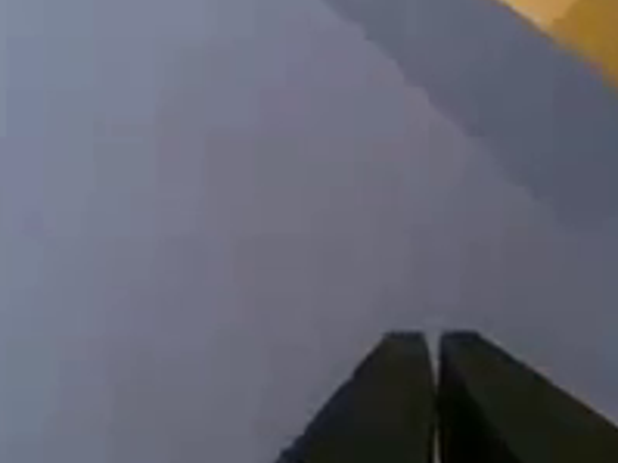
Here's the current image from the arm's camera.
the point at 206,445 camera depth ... 14 cm
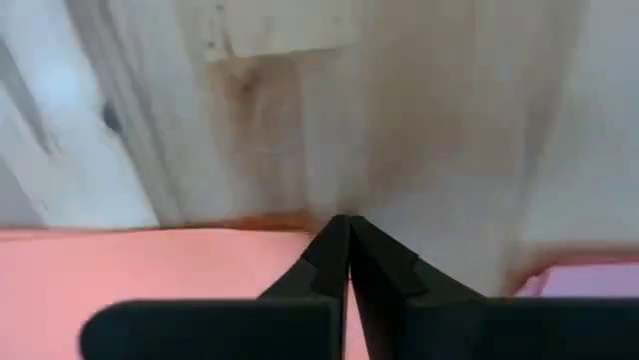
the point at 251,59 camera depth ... 8 cm
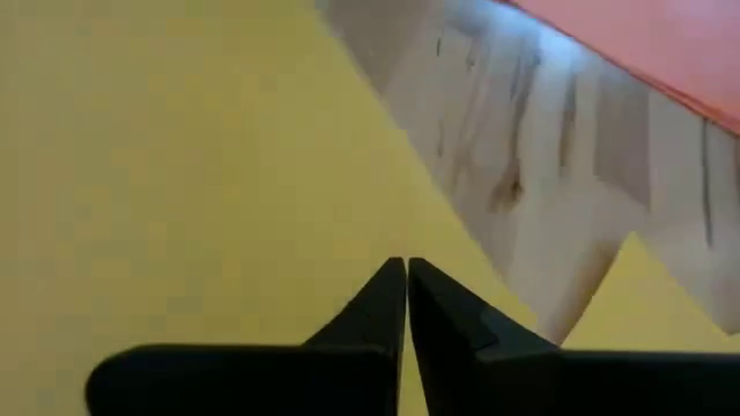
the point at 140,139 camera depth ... 16 cm
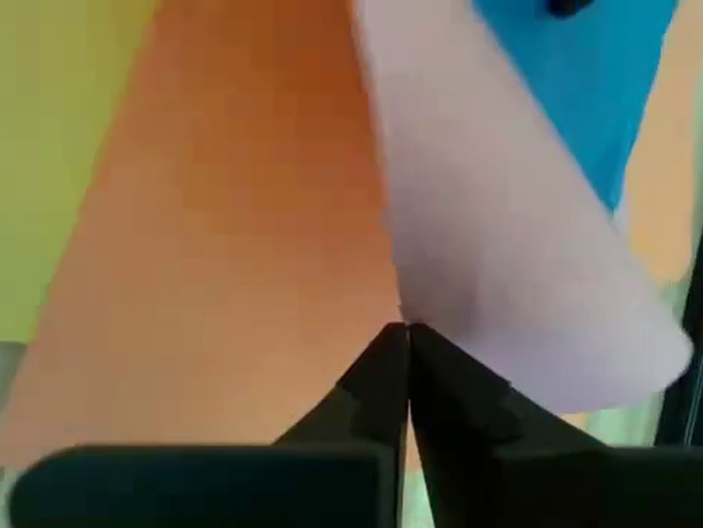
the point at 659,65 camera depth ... 32 cm
